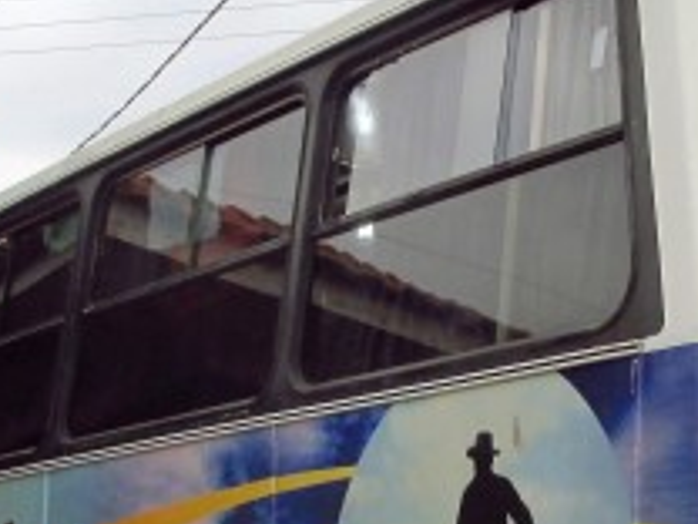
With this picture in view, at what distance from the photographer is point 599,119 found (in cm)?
454

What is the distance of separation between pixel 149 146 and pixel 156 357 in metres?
0.79

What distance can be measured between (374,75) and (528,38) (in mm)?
729

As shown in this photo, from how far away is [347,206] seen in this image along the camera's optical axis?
214 inches

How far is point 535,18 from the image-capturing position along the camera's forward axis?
15.9 feet

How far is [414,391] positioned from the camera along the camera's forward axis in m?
4.94

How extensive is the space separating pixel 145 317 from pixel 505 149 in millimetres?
2018

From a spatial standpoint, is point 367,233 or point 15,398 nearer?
point 367,233

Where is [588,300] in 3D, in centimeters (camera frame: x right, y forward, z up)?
(56, 443, -9)

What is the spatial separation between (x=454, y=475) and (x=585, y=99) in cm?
98

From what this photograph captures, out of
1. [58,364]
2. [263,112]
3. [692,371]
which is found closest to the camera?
[692,371]

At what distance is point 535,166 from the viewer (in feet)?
15.5

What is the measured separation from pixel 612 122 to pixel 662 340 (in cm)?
62

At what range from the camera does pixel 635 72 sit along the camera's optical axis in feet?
14.4

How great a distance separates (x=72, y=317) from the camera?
23.1 feet

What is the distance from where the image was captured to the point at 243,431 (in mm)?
5692

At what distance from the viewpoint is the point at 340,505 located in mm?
5172

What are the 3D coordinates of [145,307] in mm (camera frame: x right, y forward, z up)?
(-678, 6498, -155)

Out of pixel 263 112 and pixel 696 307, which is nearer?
pixel 696 307

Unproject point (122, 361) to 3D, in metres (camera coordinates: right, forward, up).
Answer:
(-0.77, 6.63, -0.34)

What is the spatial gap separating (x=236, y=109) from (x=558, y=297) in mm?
1908

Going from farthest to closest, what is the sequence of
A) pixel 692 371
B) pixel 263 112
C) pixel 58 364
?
pixel 58 364 → pixel 263 112 → pixel 692 371

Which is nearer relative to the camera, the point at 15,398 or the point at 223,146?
the point at 223,146
